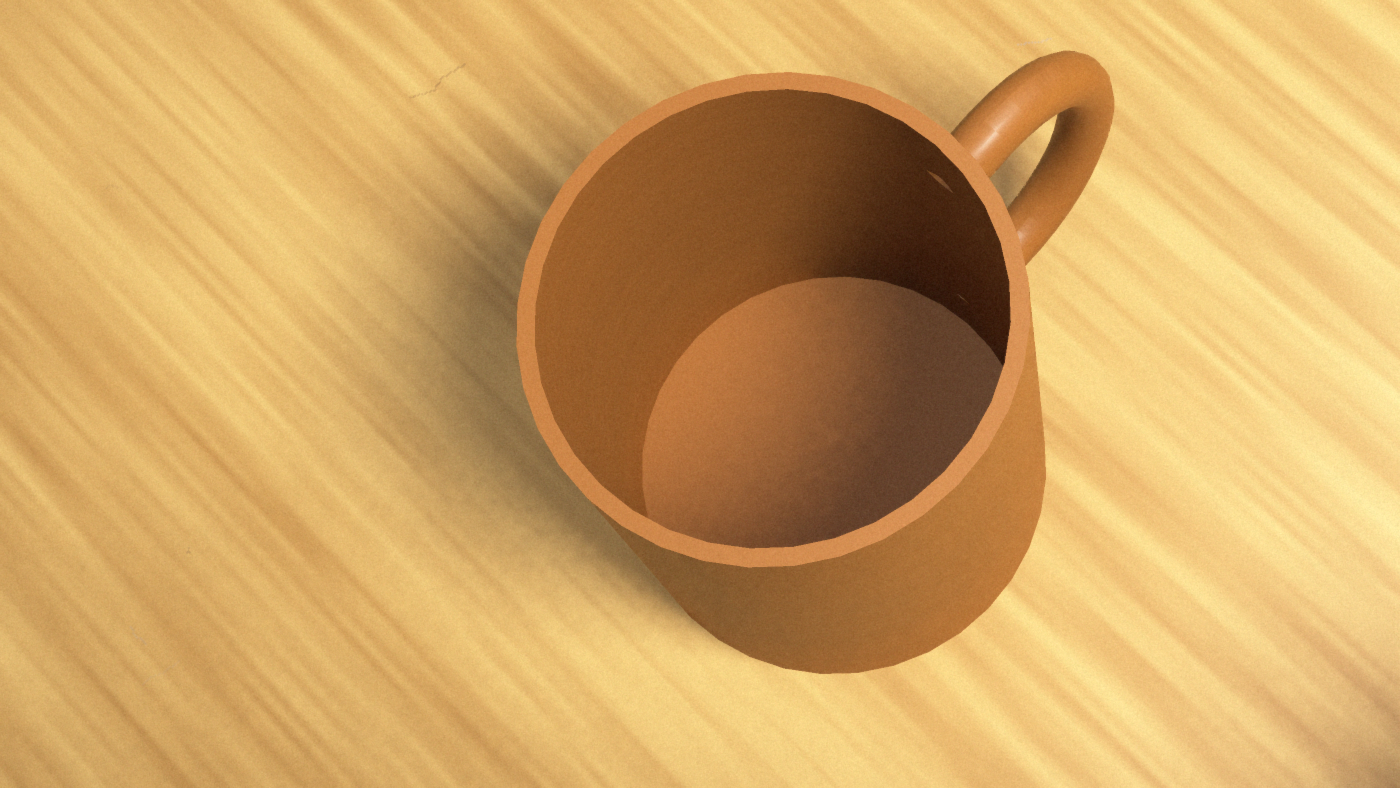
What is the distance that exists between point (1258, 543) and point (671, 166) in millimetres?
140

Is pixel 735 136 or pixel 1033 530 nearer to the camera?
pixel 735 136

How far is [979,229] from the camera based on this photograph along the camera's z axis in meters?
0.426

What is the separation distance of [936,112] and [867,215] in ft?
0.193

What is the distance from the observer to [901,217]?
18.24 inches

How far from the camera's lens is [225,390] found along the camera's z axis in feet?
1.735

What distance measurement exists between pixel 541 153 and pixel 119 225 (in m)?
0.092

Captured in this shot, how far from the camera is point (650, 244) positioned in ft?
1.502

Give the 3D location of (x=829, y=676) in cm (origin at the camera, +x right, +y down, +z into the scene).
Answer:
(2.5, 5.5, 49.4)

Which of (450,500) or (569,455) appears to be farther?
(450,500)

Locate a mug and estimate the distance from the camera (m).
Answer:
[810,351], 0.507 m

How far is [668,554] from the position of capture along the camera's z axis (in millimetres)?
404

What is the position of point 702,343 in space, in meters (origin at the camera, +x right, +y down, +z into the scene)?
(0.001, -0.010, 0.511)

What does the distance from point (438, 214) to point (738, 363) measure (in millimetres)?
73

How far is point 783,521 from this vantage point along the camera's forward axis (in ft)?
1.637

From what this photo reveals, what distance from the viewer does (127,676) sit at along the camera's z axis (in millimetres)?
516

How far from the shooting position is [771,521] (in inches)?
19.66

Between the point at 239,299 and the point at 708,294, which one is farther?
the point at 239,299
